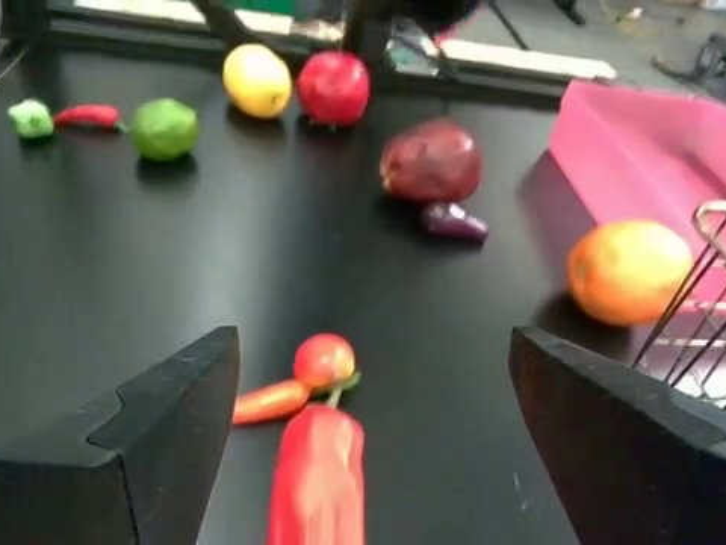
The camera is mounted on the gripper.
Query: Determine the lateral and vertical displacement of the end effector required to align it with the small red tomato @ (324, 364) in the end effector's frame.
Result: Left 1.9 cm; down 8.1 cm
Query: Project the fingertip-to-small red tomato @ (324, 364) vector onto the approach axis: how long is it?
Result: About 12.7 cm
